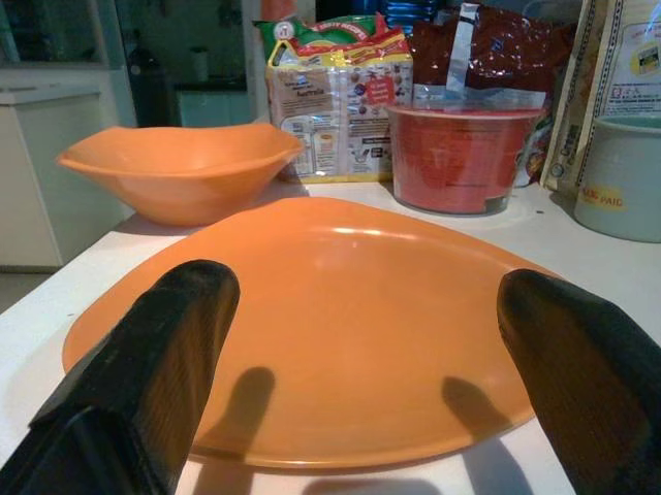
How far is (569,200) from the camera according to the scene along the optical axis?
390 millimetres

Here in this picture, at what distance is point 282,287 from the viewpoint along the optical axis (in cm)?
24.8

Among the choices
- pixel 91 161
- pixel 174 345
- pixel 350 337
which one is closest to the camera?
pixel 174 345

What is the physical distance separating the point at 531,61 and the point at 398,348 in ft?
1.090

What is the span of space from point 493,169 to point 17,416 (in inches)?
13.11

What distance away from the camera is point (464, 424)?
0.144m

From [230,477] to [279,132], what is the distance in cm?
33.2

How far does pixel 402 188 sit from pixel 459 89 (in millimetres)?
128

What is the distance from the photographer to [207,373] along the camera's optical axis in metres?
0.087

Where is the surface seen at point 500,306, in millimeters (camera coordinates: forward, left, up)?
(102, -41, -15)

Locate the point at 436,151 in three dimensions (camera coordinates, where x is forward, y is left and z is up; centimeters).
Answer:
(33.6, -8.4, 7.7)

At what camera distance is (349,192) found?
420mm

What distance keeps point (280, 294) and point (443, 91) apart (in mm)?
295

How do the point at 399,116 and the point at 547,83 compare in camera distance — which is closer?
the point at 399,116

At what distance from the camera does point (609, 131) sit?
300 millimetres

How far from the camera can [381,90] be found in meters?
0.411

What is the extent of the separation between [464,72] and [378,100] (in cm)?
8.6

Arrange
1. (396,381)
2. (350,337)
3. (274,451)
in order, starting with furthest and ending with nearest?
(350,337) → (396,381) → (274,451)

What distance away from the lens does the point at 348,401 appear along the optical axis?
162 millimetres

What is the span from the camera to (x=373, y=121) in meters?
0.421

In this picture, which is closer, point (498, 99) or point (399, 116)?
point (399, 116)

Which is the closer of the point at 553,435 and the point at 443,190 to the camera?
the point at 553,435

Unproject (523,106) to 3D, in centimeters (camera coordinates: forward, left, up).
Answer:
(39.7, -18.3, 13.4)
